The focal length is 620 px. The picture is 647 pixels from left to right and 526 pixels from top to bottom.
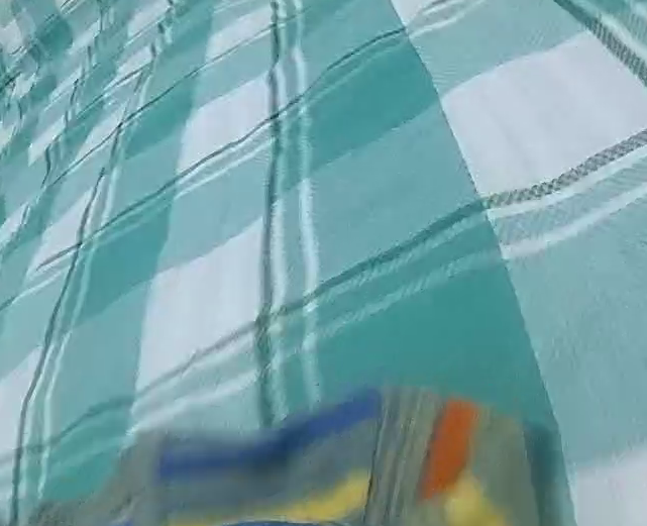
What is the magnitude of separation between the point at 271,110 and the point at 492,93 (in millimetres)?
171

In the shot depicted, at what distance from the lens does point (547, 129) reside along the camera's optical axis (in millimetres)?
224

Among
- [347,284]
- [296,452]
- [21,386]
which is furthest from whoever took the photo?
[21,386]

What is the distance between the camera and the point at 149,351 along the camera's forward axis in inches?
11.69

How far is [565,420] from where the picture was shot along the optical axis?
6.10 inches

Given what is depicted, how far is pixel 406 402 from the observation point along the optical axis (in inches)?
7.02

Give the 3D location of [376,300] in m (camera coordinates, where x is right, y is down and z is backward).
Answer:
(0.019, 0.013, -0.223)

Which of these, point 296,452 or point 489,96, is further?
point 489,96

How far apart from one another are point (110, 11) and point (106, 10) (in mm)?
20

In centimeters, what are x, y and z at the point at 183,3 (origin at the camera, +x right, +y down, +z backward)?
(-17.9, -35.9, -77.8)

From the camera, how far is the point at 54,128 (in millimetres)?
798

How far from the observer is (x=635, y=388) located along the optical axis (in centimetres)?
14.8

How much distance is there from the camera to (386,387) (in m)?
0.187

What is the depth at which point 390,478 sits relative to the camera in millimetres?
164

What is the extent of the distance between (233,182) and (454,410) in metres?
0.228

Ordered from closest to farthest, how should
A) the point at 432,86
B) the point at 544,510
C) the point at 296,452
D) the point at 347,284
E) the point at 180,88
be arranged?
1. the point at 544,510
2. the point at 296,452
3. the point at 347,284
4. the point at 432,86
5. the point at 180,88

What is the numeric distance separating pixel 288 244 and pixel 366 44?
15.7 cm

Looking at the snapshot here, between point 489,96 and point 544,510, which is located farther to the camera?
point 489,96

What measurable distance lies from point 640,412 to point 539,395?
30 millimetres

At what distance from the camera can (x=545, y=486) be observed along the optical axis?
0.147m

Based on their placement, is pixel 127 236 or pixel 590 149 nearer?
pixel 590 149

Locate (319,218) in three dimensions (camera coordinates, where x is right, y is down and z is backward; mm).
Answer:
(-2, -20, -278)

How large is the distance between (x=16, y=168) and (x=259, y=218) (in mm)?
642
